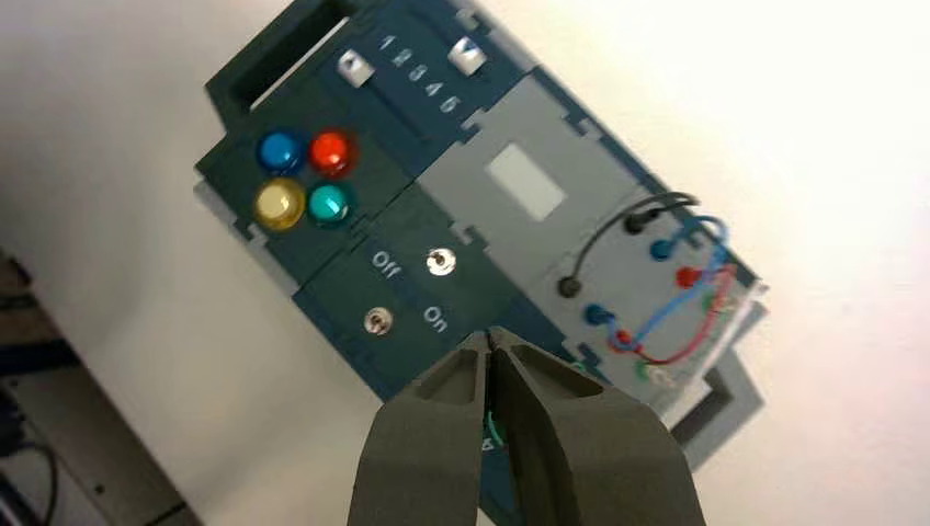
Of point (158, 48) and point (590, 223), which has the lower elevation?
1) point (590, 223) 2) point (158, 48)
2) point (158, 48)
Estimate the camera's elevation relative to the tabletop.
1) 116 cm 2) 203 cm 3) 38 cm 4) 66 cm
3) 38 cm
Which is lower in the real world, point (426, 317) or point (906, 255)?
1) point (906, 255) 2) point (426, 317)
1) point (906, 255)
